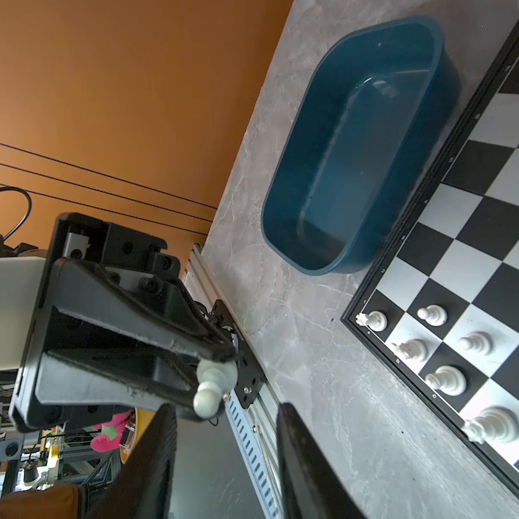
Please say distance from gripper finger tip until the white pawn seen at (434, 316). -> 8.8 inches
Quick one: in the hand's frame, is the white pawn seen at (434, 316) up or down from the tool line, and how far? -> down 2.5 inches
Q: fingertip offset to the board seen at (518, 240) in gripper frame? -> right 8.4 inches; up 0.0 inches; forward 4.9 inches
